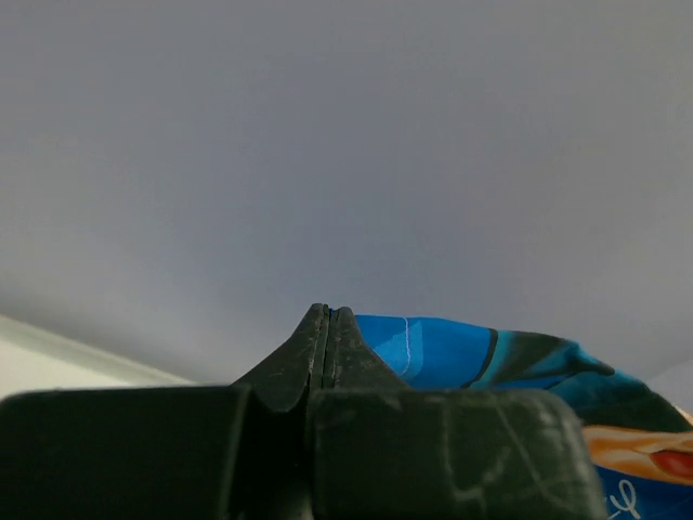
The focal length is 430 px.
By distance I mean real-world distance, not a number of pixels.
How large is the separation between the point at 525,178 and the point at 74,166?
1.498ft

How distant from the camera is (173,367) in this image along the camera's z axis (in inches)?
23.41

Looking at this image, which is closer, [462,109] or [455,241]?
[462,109]

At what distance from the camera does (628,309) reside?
65.3 cm

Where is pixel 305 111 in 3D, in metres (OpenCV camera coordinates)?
(-0.040, -0.141, 0.385)

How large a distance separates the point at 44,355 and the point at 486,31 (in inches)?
22.94

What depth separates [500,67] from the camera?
38.0 centimetres

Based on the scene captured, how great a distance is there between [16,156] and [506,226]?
0.509m

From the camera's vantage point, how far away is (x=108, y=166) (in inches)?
15.56

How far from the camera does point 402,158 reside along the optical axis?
0.430 meters

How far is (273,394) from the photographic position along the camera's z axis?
73 mm

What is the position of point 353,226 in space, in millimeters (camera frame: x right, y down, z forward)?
(4, -44, 479)

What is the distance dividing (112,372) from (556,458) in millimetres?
617

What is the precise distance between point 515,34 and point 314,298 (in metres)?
0.358

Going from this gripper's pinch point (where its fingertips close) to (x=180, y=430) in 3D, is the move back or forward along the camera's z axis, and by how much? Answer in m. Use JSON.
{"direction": "back", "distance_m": 0.117}

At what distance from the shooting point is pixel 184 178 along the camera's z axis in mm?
413

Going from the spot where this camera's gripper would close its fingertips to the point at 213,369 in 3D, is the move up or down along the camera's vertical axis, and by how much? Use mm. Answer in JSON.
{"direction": "down", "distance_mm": 134}

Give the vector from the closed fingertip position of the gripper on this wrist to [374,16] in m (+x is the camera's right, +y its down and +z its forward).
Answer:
(0.026, -0.218, 0.191)

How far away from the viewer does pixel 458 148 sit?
431mm

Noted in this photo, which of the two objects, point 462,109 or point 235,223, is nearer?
point 462,109

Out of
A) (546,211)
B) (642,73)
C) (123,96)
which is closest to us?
(123,96)

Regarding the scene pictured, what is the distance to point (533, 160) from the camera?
45.2 centimetres

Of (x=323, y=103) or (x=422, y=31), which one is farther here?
(x=323, y=103)

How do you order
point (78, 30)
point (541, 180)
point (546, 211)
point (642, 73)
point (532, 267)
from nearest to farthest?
1. point (78, 30)
2. point (642, 73)
3. point (541, 180)
4. point (546, 211)
5. point (532, 267)

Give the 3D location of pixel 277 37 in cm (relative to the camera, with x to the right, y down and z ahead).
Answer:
(-5.8, -18.6, 34.2)

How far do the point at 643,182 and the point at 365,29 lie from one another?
0.373 metres

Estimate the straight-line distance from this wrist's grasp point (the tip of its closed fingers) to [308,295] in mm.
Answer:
394
